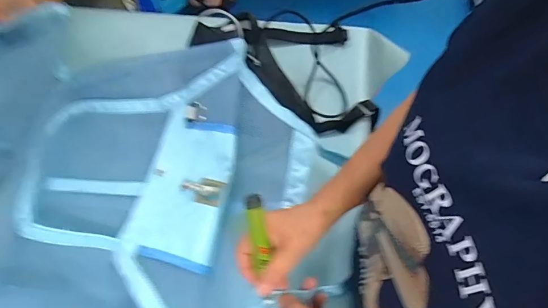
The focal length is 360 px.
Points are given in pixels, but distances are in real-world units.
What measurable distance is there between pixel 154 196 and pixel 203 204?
82mm

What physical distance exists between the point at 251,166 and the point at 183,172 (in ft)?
0.33

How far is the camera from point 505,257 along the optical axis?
0.638 feet

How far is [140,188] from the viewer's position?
541 mm

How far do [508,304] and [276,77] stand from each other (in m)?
0.47

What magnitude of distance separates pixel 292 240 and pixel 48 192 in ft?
1.27

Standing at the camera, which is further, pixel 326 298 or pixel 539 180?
pixel 326 298

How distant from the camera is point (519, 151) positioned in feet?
0.63

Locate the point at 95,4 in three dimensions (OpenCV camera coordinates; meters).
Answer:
(-0.445, -0.374, 0.916)

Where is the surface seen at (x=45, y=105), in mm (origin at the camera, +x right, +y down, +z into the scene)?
(-368, -79, 598)

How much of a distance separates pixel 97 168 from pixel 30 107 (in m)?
0.16

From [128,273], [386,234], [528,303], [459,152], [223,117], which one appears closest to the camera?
[528,303]

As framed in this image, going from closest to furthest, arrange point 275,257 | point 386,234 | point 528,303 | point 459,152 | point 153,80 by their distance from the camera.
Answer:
point 528,303 → point 459,152 → point 386,234 → point 275,257 → point 153,80

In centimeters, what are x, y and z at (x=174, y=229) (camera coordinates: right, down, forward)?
(-13.1, 9.9, 48.5)

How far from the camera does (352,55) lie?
2.227 ft

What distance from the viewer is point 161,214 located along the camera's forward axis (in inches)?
19.78

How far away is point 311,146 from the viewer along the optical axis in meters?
0.50

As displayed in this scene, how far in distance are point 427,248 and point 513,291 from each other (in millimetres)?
59

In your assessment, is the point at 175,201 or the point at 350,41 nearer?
the point at 175,201

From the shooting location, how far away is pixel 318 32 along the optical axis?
0.69 m

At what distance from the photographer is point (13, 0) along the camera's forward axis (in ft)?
2.06

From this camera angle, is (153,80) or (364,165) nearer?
(364,165)

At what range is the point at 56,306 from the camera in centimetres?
45.0
